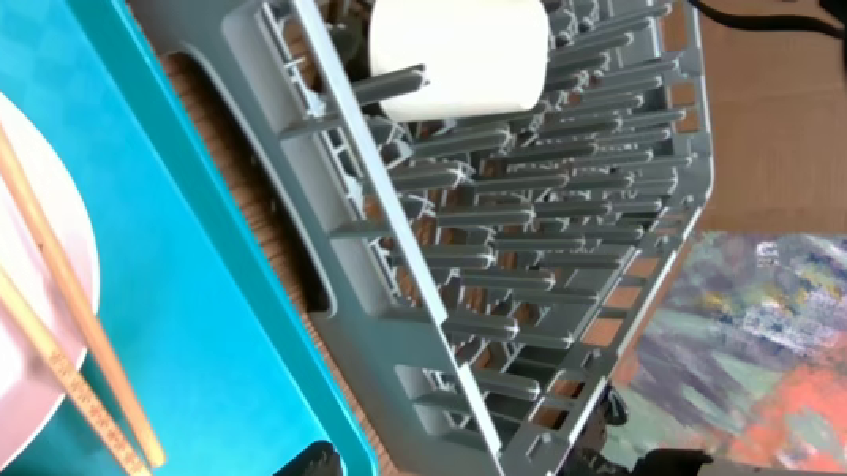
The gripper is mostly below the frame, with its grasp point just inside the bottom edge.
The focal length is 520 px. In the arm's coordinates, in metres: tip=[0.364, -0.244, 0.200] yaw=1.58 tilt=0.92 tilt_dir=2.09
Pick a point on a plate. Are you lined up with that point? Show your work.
Plate: at (5, 394)
Spot straight below the gripper: (105, 339)
Error right in the image ≈ -0.037 m
Error up in the image ≈ -0.017 m
Image right, in the arm's axes = (cos(yaw), sin(yaw)) = (cos(1.58), sin(1.58)) = (-0.009, 1.000)
Image up, in the arm's axes = (-sin(yaw), cos(yaw)) = (-1.000, -0.009)
Move = error right × image right + error up × image up = -0.037 × (-0.009, 1.000) + (-0.017) × (-1.000, -0.009) = (0.017, -0.037) m
Target = tip + move = (0.364, -0.244) + (0.017, -0.037) = (0.381, -0.281) m
Distance to move = √(0.017² + (-0.037)²) = 0.041 m
Lined up (within 0.02 m)? 0.041 ≥ 0.02, so no
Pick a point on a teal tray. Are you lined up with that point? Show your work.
Teal tray: at (229, 377)
Spot straight below the gripper: (105, 339)
Error right in the image ≈ 0.057 m
Error up in the image ≈ -0.028 m
Image right, in the arm's axes = (cos(yaw), sin(yaw)) = (cos(1.58), sin(1.58)) = (-0.009, 1.000)
Image up, in the arm's axes = (-sin(yaw), cos(yaw)) = (-1.000, -0.009)
Move = error right × image right + error up × image up = 0.057 × (-0.009, 1.000) + (-0.028) × (-1.000, -0.009) = (0.027, 0.057) m
Target = tip + move = (0.364, -0.244) + (0.027, 0.057) = (0.391, -0.187) m
Distance to move = √(0.027² + 0.057²) = 0.063 m
Lined up (within 0.02 m)? 0.063 ≥ 0.02, so no
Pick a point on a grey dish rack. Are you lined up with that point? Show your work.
Grey dish rack: at (482, 220)
Spot straight below the gripper: (105, 339)
Error right in the image ≈ 0.212 m
Error up in the image ≈ 0.064 m
Image right, in the arm's axes = (cos(yaw), sin(yaw)) = (cos(1.58), sin(1.58)) = (-0.009, 1.000)
Image up, in the arm's axes = (-sin(yaw), cos(yaw)) = (-1.000, -0.009)
Move = error right × image right + error up × image up = 0.212 × (-0.009, 1.000) + 0.064 × (-1.000, -0.009) = (-0.066, 0.211) m
Target = tip + move = (0.364, -0.244) + (-0.066, 0.211) = (0.298, -0.033) m
Distance to move = √((-0.066)² + 0.211²) = 0.221 m
Lined up (within 0.02 m)? 0.221 ≥ 0.02, so no
